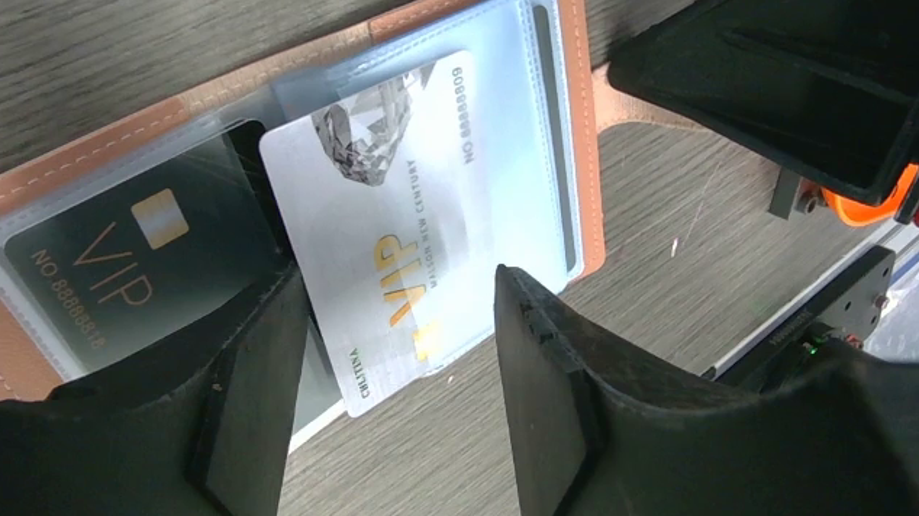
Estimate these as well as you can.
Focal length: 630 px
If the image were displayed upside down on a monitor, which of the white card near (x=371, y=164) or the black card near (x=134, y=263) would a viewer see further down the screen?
the white card

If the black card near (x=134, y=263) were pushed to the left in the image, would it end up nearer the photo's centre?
no

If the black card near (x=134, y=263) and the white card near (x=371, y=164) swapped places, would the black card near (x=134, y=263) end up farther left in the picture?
no

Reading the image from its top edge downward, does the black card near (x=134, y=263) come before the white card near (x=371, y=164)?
no

